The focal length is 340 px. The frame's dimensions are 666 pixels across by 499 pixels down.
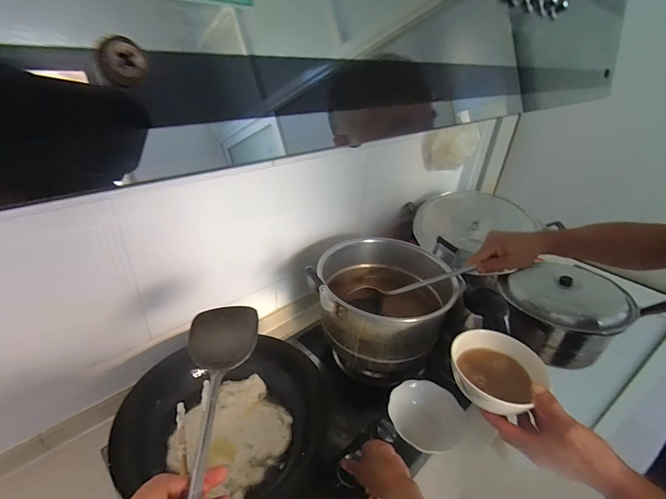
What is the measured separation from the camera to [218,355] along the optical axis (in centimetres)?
41.6

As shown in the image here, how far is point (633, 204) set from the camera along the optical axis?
2.424ft

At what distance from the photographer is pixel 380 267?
0.835m

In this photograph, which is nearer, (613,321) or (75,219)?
(75,219)

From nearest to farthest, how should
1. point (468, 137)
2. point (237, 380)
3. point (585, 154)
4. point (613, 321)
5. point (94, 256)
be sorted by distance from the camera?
1. point (94, 256)
2. point (237, 380)
3. point (613, 321)
4. point (585, 154)
5. point (468, 137)

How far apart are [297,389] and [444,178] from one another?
2.838ft

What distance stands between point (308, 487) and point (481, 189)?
3.952 feet

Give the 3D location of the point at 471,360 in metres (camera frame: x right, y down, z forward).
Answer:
(0.228, 0.183, 0.559)

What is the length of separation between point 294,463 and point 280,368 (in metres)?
0.153

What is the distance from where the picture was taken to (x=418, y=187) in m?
1.193

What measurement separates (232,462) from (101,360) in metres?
0.318

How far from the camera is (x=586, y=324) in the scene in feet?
2.531

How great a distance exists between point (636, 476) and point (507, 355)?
20.4cm

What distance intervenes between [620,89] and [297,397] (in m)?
0.924

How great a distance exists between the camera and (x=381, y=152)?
1.126m

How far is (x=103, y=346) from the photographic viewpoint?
63.3cm

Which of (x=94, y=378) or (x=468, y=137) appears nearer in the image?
(x=94, y=378)

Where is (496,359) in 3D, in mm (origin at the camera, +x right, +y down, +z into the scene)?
(269, 180, 559)

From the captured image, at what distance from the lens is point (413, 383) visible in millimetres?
678

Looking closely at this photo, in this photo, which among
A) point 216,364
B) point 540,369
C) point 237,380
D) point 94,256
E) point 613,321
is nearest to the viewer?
point 216,364

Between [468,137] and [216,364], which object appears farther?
[468,137]

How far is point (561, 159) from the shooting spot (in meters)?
0.993

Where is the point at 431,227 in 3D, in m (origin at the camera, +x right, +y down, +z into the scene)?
(0.340, -0.077, 1.170)
